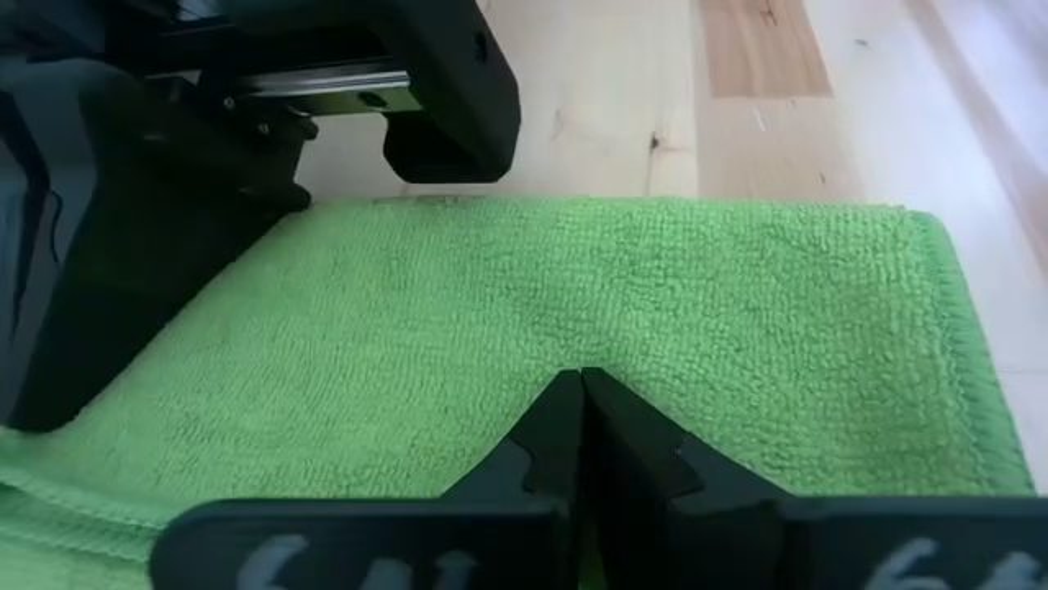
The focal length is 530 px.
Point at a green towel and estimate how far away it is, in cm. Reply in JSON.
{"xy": [655, 343], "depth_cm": 11.2}
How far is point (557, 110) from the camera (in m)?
0.171
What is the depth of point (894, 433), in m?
0.096
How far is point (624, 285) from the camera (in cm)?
12.0
